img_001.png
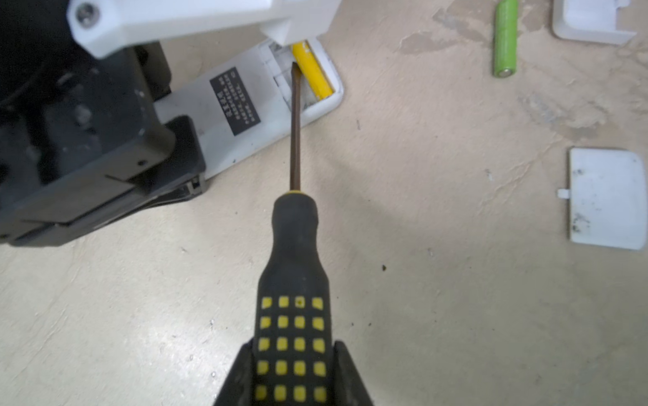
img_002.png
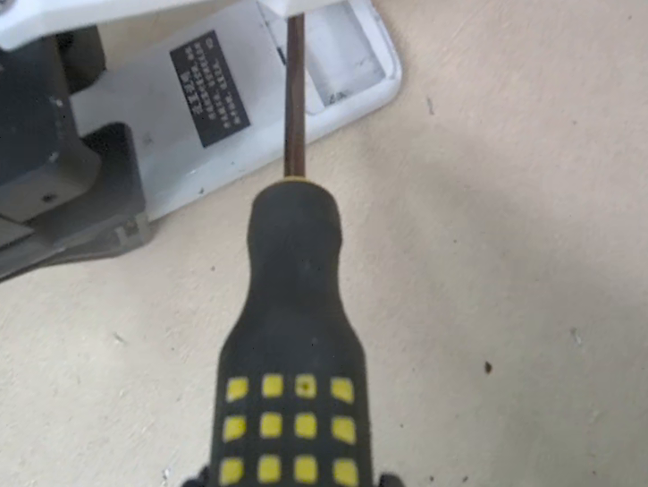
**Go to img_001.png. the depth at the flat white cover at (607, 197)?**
16.8 cm

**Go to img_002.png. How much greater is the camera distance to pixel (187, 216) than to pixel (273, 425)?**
12.4 cm

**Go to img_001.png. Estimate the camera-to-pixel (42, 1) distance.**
5.7 cm

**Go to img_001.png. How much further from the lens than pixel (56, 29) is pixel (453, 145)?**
11.4 cm

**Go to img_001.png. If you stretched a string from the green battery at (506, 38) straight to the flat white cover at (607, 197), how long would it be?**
9.7 cm

